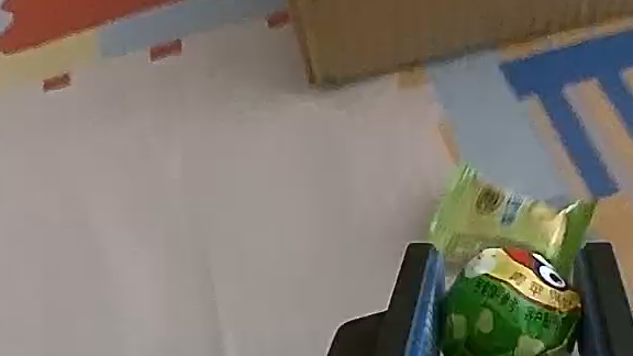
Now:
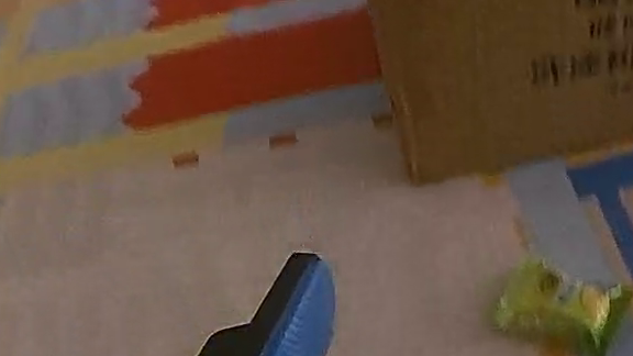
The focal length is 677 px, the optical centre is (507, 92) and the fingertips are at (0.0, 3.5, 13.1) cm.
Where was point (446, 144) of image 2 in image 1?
[353, 34]
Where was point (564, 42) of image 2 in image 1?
out of view
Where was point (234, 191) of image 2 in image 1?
[110, 114]
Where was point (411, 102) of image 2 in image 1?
out of view
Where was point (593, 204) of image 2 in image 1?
[535, 105]
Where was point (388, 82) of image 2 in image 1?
out of view
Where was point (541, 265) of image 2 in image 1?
[476, 180]
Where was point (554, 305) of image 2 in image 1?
[496, 228]
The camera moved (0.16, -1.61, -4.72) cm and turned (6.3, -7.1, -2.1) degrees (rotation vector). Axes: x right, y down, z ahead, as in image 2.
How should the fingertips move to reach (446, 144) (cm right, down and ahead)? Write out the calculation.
In image 1: (353, 34)
Lens distortion: small
With the camera's turn undone = (353, 34) rotated by (-6.3, 7.1, 2.1) degrees = (441, 105)
Disparity in y = 105 - 144 = -39 px
Pixels from centre = 105 - 92 = 13 px
Depth = (focal length · move down - pixels from centre · move ahead) / disparity = (677 · (-1.61) - 13 · (-4.72)) / (-39) = (-1089.97 - (-61.36)) / (-39) = -1028.61 / (-39) = 26.4 cm
Right of the camera = (x - centre x) · depth / focal length = (446 - 507) · 26.4 / 677 = -2.4 cm
Down from the camera = (y - centre y) · depth / focal length = (144 - 92) · 26.4 / 677 = 2.0 cm
From the fingertips = (right, down, depth) - fingertips = (-2.4, 2.0, 26.4) - (0.0, 3.5, 13.1) = (-2.4, -1.5, 13.3) cm
Is that point where the fingertips would close? no
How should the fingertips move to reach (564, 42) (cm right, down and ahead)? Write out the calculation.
In image 1: out of view, so can't triangulate
Estimated depth ≈ 24.3 cm
Right of the camera = (x - centre x) · depth / focal length = (564 - 507) · 24.3 / 677 = 2.0 cm
Down from the camera = (y - centre y) · depth / focal length = (42 - 92) · 24.3 / 677 = -1.8 cm
From the fingertips = (right, down, depth) - fingertips = (2.0, -1.8, 24.3) - (0.0, 3.5, 13.1) = (2.0, -5.3, 11.2) cm
Is that point where the fingertips would close? no
